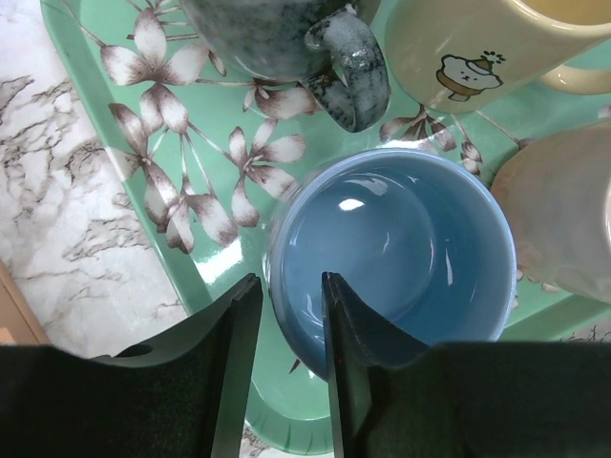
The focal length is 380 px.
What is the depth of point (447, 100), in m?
0.198
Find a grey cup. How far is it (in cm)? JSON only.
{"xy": [277, 40], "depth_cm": 14.6}
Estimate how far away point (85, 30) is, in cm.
20.1
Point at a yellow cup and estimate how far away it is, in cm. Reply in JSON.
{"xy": [459, 52], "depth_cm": 15.6}
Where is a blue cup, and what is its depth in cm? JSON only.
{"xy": [397, 219], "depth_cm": 19.0}
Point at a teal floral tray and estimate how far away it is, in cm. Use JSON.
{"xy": [206, 143], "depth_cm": 20.9}
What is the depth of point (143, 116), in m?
0.206
